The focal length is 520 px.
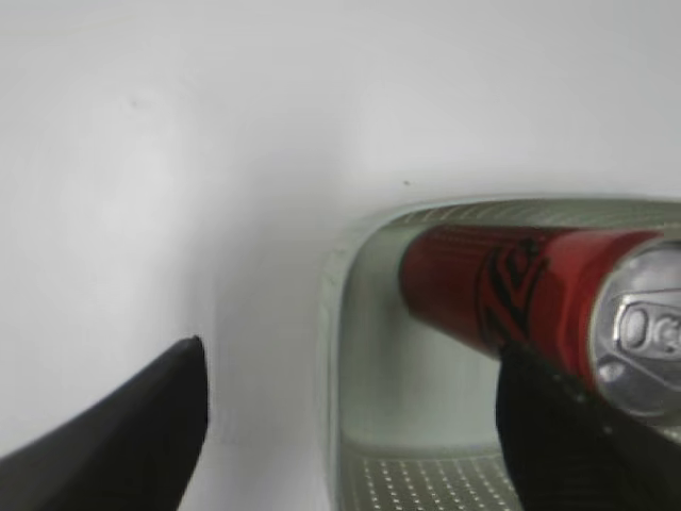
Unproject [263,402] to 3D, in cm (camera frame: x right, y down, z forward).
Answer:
(-4.1, 8.4, 27.0)

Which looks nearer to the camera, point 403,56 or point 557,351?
point 557,351

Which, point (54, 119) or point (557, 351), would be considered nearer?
point (557, 351)

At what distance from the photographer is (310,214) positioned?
0.268 m

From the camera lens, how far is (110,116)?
0.240 metres

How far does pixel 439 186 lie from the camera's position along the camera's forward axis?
0.931 feet

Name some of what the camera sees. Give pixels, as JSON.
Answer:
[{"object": "cola", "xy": [500, 293]}]

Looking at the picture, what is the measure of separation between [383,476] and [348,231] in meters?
0.135

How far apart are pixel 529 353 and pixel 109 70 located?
218mm

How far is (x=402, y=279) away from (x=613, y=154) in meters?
0.150

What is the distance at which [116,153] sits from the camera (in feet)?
0.794

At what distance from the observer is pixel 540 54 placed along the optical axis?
29.2 cm

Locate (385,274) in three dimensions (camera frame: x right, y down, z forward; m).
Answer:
(0.022, 0.018, 0.279)

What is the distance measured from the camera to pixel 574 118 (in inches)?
11.83

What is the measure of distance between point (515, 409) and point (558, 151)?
0.227m

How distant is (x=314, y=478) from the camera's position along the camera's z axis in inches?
10.98

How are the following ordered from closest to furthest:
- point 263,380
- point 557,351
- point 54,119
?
point 557,351, point 54,119, point 263,380

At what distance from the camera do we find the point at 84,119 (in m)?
0.237
